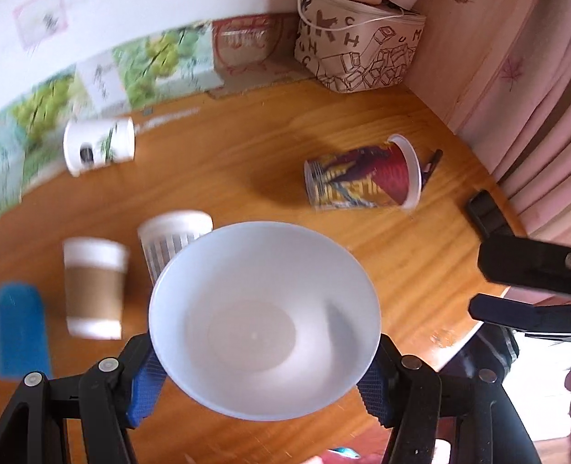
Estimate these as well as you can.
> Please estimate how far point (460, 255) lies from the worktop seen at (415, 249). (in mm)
About 78 millimeters
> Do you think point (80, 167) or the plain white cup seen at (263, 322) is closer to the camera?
The plain white cup seen at (263, 322)
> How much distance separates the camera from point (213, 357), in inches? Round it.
About 3 inches
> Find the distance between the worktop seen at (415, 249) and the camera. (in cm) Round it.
About 31 centimeters
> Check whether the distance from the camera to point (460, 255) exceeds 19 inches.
No
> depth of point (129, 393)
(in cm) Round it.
About 6 centimeters
